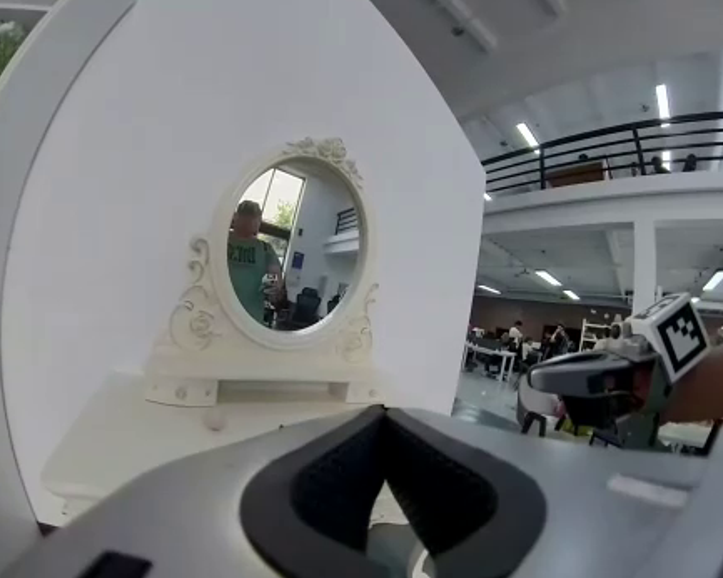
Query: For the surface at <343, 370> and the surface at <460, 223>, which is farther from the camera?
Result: the surface at <460, 223>
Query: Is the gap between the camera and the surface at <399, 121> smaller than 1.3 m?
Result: yes
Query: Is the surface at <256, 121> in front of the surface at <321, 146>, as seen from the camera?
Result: yes
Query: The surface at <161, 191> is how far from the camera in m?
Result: 0.528 m
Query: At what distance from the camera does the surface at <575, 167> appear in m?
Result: 2.047 m
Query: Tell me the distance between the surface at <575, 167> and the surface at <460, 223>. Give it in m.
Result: 2.264 m
